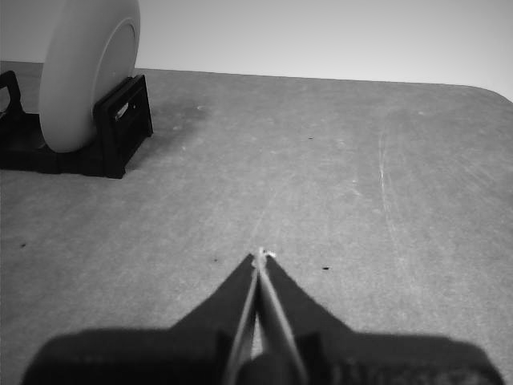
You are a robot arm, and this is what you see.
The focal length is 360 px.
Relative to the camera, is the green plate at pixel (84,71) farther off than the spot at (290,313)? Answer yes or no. yes
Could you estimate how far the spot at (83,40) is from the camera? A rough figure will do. 0.30 meters.
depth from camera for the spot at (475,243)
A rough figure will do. Estimated at 0.32 meters.
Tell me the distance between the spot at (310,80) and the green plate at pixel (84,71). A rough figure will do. Approximately 0.48 meters.
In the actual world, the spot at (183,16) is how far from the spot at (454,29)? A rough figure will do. Best guess: 0.49 meters.
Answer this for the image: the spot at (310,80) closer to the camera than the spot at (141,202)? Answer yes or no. no
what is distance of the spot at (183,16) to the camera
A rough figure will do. It's 0.67 meters away.
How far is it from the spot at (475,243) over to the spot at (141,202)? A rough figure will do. Just about 0.31 meters.
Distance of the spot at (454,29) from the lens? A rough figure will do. Maybe 0.65 meters.
